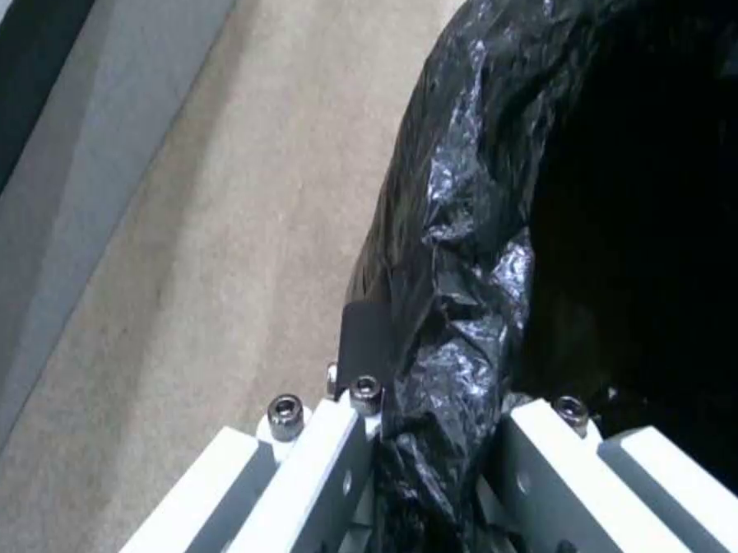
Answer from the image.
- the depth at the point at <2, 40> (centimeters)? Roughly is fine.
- 30 centimeters
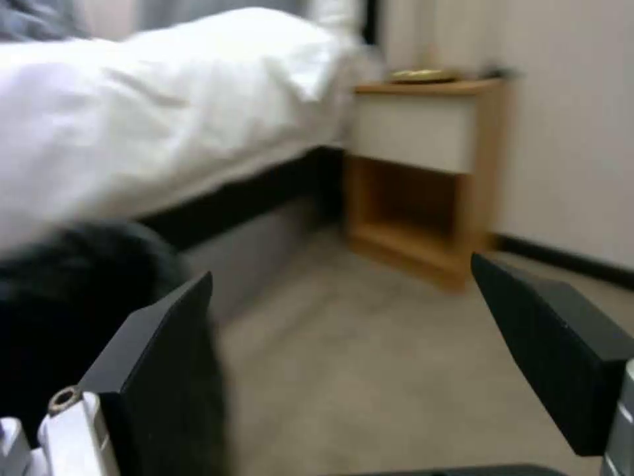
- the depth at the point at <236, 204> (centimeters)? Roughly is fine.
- 88 centimeters
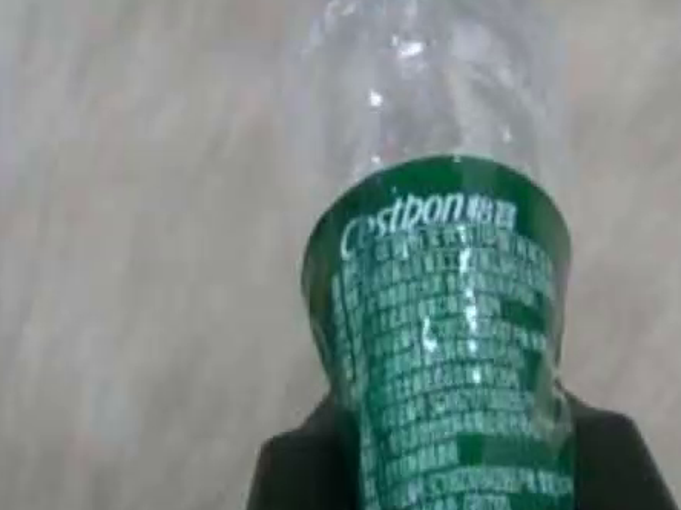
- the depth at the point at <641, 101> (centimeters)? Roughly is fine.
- 21 centimeters
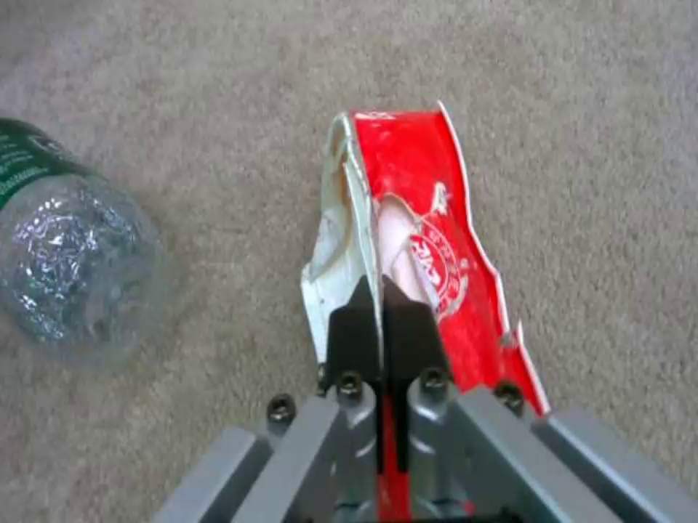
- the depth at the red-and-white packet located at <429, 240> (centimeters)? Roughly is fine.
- 15 centimeters
